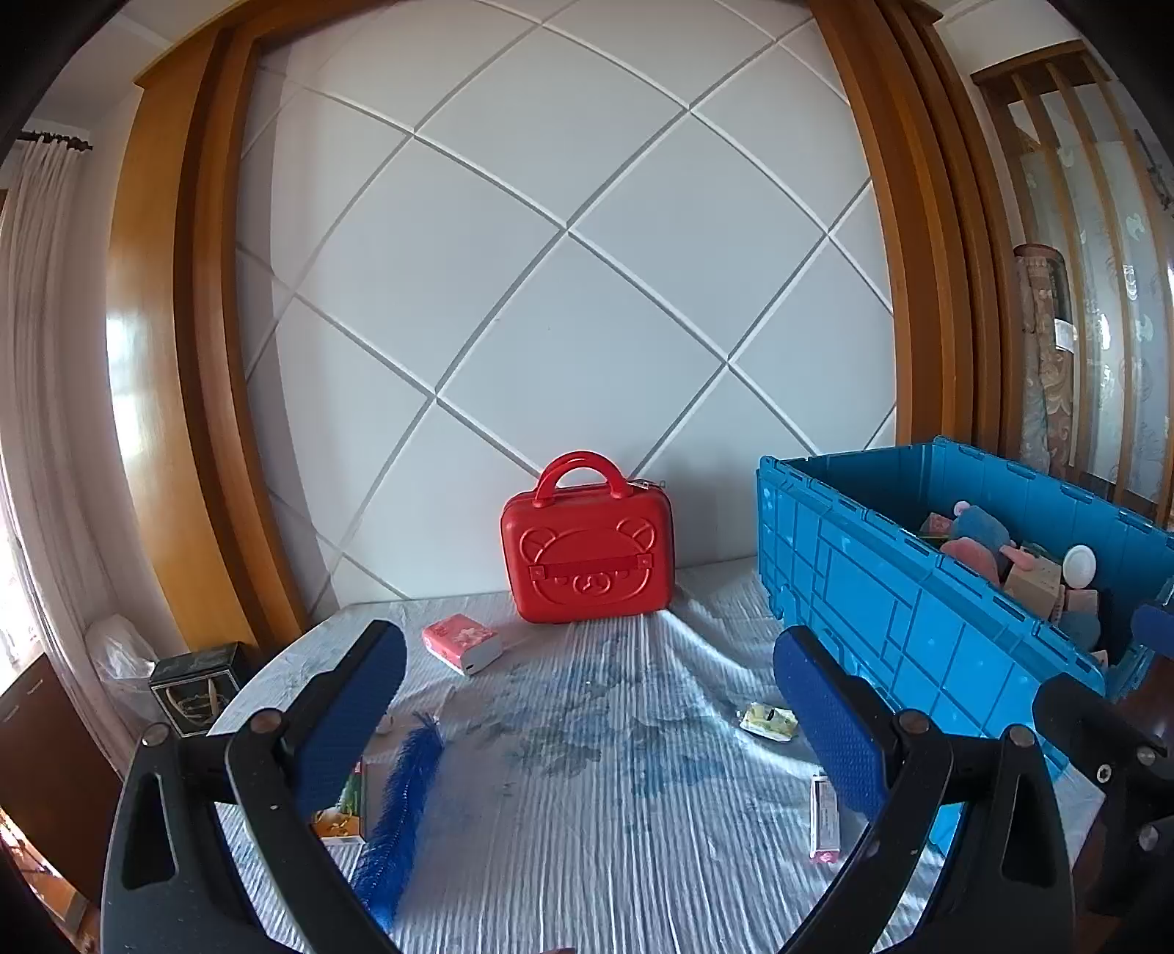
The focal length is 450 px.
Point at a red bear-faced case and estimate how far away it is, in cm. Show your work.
Location: (588, 547)
Opposite edges: (502, 545), (672, 526)
Apparent size = sqrt((672 - 502)^2 + (545 - 526)^2) = 171 px
Physical size: about 29.2 cm
Distance from the camera = focal length * physical size / apparent size = 450 * 29.2 / 171 = 76.8 cm
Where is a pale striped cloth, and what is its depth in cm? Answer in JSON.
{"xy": [588, 808], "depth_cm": 43.0}
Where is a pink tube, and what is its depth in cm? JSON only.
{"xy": [824, 819], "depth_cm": 33.5}
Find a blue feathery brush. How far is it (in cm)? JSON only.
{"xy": [400, 800], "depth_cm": 40.9}
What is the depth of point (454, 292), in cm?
78.8
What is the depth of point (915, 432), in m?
0.83
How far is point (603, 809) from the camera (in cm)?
42.8
